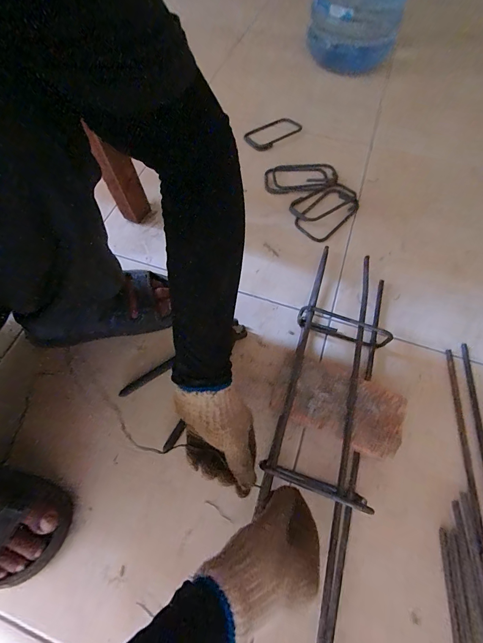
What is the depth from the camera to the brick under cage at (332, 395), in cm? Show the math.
Opposite edges: (278, 376), (402, 431)
True span across the line of sight: about 19.5 cm
Span in pixels = sqrt((402 - 278)^2 + (431 - 376)^2) = 136 px
Focal length: about 310 px
Distance = focal length * true span / span in pixels = 310 * 19.5 / 136 = 44.4 cm
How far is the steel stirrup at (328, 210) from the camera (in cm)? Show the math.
Opposite edges: (300, 233), (348, 187)
True span across the line of sight: about 13.6 cm
Span in pixels = sqrt((348 - 300)^2 + (233 - 187)^2) = 66 px
Distance = focal length * true span / span in pixels = 310 * 13.6 / 66 = 63.9 cm
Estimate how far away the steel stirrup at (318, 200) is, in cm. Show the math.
Opposite edges: (289, 207), (358, 199)
True span across the line of sight: about 14.7 cm
Span in pixels = sqrt((358 - 289)^2 + (207 - 199)^2) = 69 px
Distance = focal length * true span / span in pixels = 310 * 14.7 / 69 = 66.0 cm
